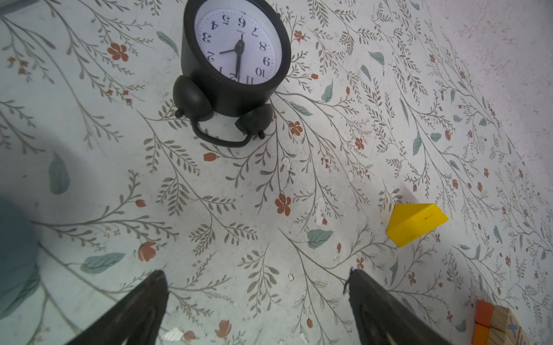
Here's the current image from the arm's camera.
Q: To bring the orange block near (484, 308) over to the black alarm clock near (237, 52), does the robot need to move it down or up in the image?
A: up
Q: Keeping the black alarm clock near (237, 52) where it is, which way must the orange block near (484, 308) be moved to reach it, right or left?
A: left
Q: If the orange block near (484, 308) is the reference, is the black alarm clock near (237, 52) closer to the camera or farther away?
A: closer
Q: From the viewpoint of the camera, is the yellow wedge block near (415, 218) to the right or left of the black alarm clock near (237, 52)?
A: right
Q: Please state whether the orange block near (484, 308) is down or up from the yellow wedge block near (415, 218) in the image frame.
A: down
